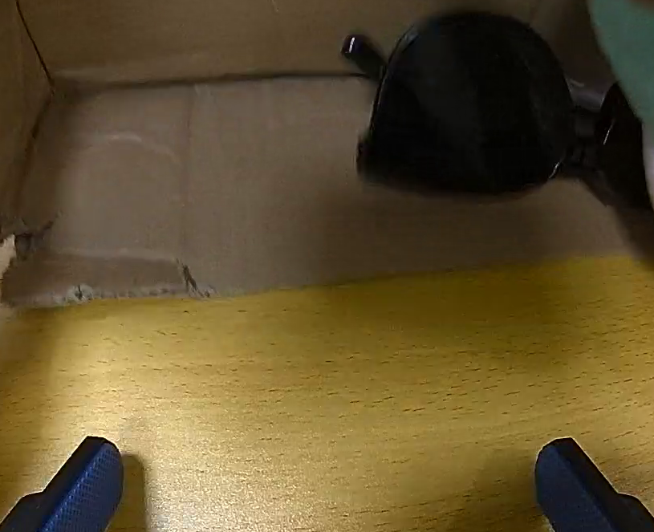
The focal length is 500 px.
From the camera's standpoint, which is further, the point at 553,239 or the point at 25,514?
the point at 553,239

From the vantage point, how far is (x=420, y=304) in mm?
143

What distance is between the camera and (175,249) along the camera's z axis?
150mm

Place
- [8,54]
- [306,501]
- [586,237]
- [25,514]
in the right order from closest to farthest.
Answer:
[25,514] < [306,501] < [8,54] < [586,237]

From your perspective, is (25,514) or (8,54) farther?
(8,54)

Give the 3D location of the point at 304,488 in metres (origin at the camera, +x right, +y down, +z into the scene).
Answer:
(-0.006, 0.054, 0.110)

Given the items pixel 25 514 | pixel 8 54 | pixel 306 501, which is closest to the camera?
pixel 25 514

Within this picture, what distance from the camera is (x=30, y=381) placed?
125 millimetres

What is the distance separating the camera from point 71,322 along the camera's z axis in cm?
13.8

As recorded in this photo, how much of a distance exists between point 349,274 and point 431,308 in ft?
0.087

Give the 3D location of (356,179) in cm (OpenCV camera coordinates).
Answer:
(1.0, -2.9, 16.5)

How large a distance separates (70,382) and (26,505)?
2.19 inches

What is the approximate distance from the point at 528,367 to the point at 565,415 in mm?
18

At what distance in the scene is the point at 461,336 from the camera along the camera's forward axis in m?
0.136

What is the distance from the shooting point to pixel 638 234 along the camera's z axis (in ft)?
0.526

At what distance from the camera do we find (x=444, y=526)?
104mm

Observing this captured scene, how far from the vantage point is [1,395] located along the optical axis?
12.2cm

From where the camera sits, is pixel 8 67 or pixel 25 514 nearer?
pixel 25 514

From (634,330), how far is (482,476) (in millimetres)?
73

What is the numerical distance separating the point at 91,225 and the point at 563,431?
0.525ft

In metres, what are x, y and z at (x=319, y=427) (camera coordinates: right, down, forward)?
(-0.002, 0.041, 0.120)

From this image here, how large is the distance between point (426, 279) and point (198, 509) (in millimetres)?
92

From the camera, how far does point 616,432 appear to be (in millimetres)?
117
